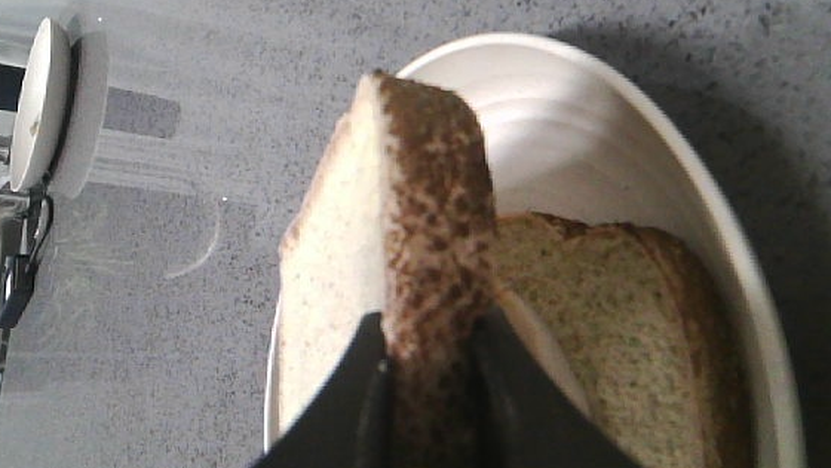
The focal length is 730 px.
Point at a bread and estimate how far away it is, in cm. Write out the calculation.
Pixel: (628, 303)
Edge pixels: (586, 396), (720, 308)
Apparent size = sqrt((720 - 586)^2 + (396 - 308)^2) = 160 px
Real size ≈ 3.4 cm
Depth = focal length * real size / apparent size = 730 * 3.4 / 160 = 15.5 cm
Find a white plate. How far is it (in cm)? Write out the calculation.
Pixel: (51, 55)
Edge pixels: (25, 189), (58, 23)
Apparent size = sqrt((58 - 25)^2 + (189 - 23)^2) = 169 px
Real size ≈ 19.8 cm
Depth = focal length * real size / apparent size = 730 * 19.8 / 169 = 85.5 cm
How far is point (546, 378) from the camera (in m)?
0.089
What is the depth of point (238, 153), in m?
0.400
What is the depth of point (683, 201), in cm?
15.1
